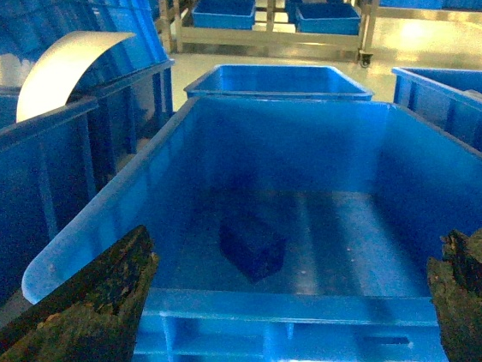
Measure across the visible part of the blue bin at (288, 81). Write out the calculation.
Physical size: about 32.1 cm
Endpoints: (195, 80), (358, 83)
Size in pixels = sqrt((358 - 195)^2 + (83 - 80)^2) = 163 px
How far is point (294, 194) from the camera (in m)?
0.573
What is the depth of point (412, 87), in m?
0.839
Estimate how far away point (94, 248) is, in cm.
19.3
